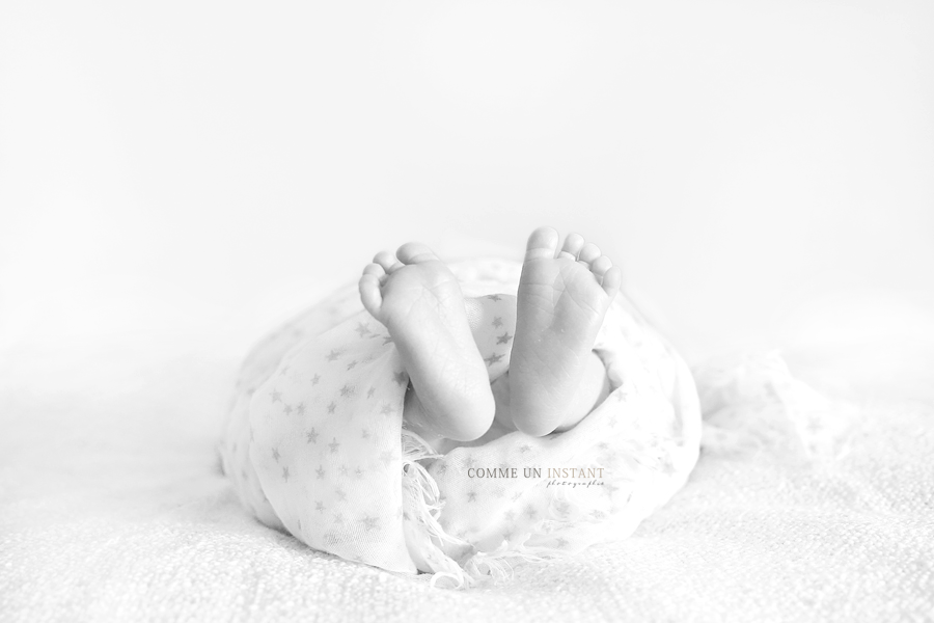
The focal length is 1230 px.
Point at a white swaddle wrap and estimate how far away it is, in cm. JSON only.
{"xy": [465, 493], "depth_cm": 47.4}
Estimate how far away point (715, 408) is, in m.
0.60
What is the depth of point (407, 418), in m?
0.47
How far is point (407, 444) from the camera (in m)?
0.47
